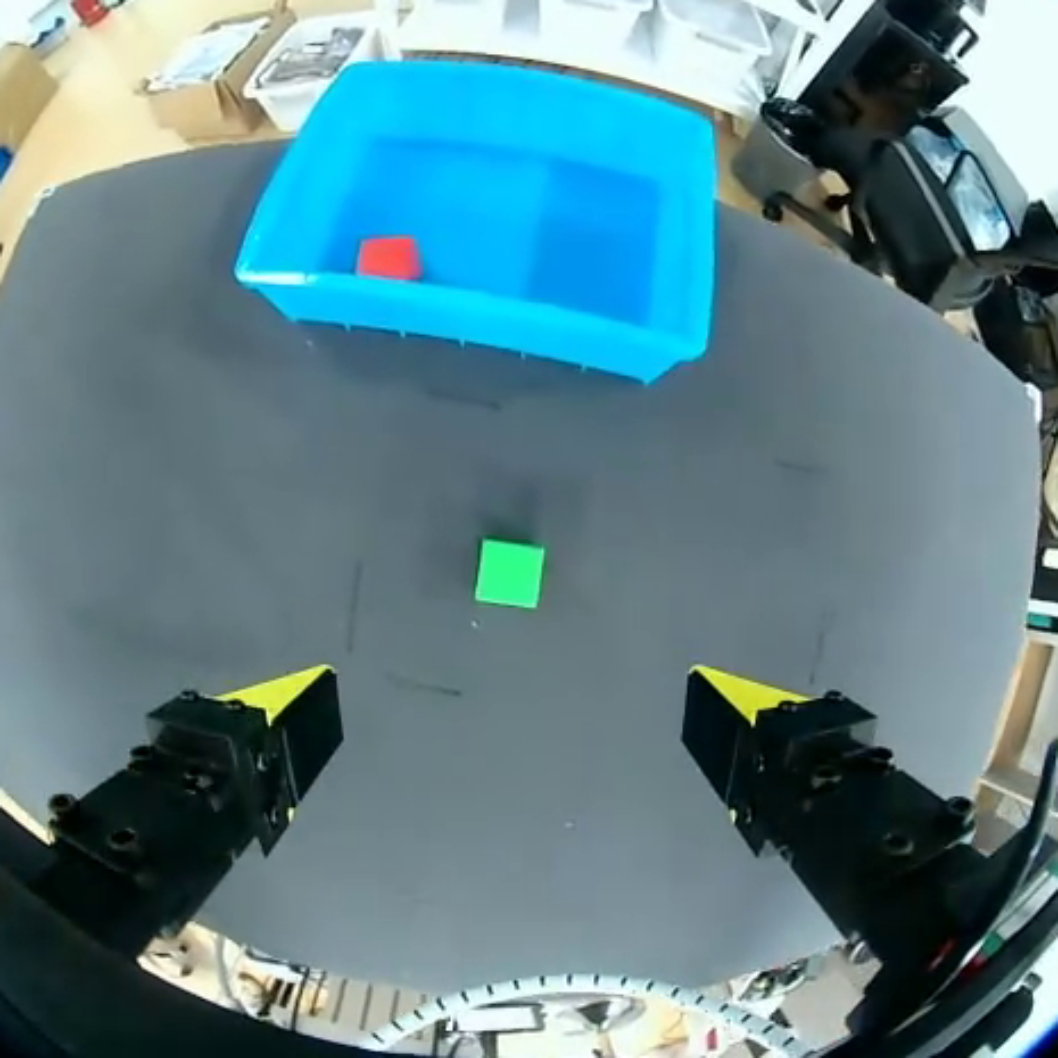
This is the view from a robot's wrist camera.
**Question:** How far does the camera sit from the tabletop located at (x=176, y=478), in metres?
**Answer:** 0.236 m

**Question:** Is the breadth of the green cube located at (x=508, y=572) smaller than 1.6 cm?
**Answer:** nope

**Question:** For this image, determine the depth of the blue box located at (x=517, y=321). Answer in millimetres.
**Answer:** 206 mm

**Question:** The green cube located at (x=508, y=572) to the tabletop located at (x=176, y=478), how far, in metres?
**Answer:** 0.212 m

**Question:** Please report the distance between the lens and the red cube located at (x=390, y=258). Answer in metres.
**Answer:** 0.221 m

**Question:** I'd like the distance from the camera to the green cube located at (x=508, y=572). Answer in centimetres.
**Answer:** 22.6 cm

